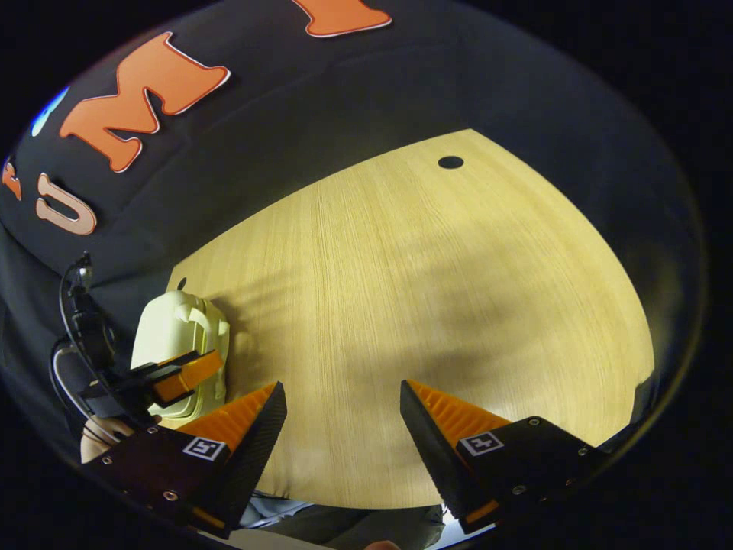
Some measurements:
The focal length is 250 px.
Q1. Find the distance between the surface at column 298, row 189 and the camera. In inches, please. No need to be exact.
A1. 24

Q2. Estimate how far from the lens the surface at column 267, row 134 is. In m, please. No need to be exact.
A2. 0.43

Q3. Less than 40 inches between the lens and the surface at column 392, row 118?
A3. yes

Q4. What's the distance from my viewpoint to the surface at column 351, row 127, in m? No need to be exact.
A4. 0.48

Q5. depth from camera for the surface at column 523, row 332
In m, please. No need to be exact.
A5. 0.27

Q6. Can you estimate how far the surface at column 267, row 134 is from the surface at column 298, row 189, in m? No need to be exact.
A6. 0.20

